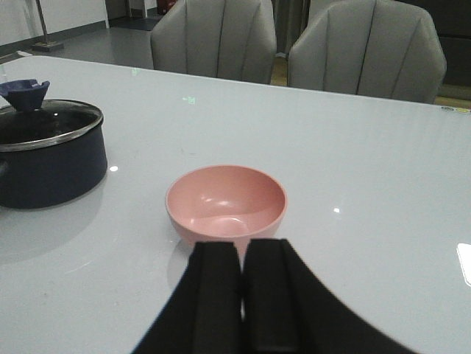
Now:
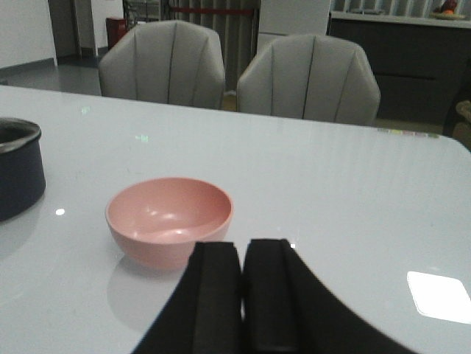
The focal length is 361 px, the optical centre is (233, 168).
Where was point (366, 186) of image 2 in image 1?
[425, 174]
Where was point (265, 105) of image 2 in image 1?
[317, 76]
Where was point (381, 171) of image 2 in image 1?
[443, 157]
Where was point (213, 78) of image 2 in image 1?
[263, 46]
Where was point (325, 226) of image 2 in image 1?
[380, 219]
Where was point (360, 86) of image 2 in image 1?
[425, 56]
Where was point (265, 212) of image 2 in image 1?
[317, 201]
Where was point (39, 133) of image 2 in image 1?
[101, 119]
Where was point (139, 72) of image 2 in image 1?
[189, 40]
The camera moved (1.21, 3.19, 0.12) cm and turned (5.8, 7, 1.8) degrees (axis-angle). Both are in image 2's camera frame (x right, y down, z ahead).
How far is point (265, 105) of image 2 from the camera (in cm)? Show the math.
Match in image 1: (317, 76)
Lens distortion: small
Without the rotation = (317, 76) rotated by (-5.8, -7, -1.8) degrees = (268, 114)
Disparity in y = 114 - 105 = 9 px, too small to triangulate
Estimated depth: about 129.4 cm
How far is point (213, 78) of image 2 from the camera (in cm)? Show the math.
Match in image 1: (263, 46)
Lens distortion: small
Without the rotation = (263, 46) rotated by (-5.8, -7, -1.8) degrees = (215, 86)
Disparity in y = 86 - 78 = 8 px, too small to triangulate
Estimated depth: about 128.8 cm
